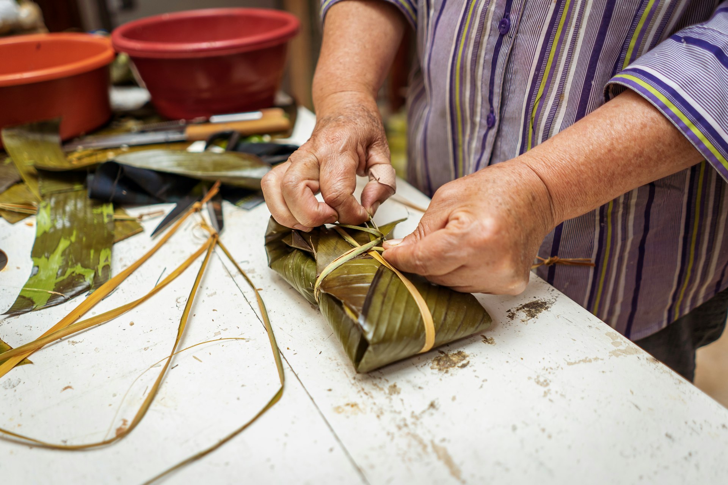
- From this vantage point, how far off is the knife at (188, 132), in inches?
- 29.5 inches
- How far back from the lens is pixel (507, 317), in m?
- 0.462 meters
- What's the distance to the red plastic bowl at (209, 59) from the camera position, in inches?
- 28.9 inches
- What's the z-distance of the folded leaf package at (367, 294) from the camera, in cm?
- 42.2 centimeters
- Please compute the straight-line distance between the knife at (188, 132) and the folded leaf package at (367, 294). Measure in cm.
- 45.2 centimeters
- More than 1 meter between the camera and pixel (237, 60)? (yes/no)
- no
